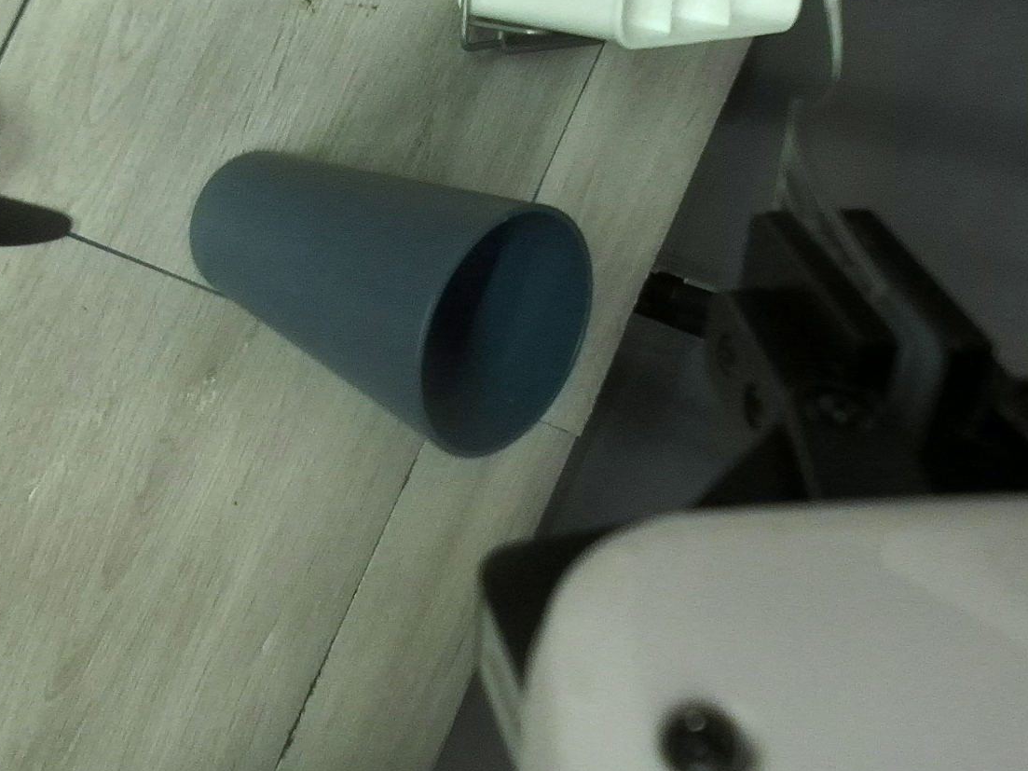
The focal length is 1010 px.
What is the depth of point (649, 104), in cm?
62.4
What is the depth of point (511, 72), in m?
0.52
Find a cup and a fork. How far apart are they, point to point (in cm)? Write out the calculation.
Cup: pixel (343, 275), depth ≈ 32.1 cm
Fork: pixel (832, 15), depth ≈ 72.0 cm
Offset across the image ≈ 37.5 cm
Depth offset = 72.0 − 32.1 = 39.9 cm
Straight-line distance = √(offset across the image² + depth offset²) = √(37.5² + 39.9²) = 54.8 cm
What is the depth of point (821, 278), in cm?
13.5
